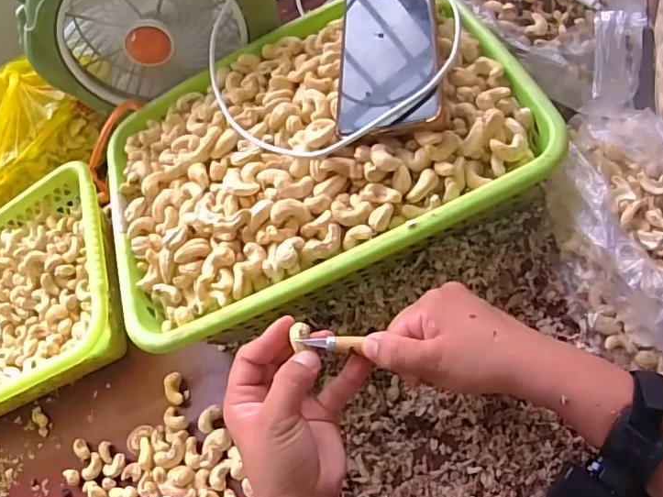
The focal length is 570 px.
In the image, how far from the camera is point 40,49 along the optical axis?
48.3cm

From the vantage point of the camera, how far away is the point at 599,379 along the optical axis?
0.949ft

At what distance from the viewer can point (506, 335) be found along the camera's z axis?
31.0 centimetres

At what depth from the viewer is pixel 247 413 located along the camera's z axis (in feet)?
1.08

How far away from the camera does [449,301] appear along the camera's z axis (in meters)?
0.33

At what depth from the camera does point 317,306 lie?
0.45 meters

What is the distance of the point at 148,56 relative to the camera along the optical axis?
0.50m

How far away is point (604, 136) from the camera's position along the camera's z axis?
375mm

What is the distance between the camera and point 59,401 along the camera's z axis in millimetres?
503
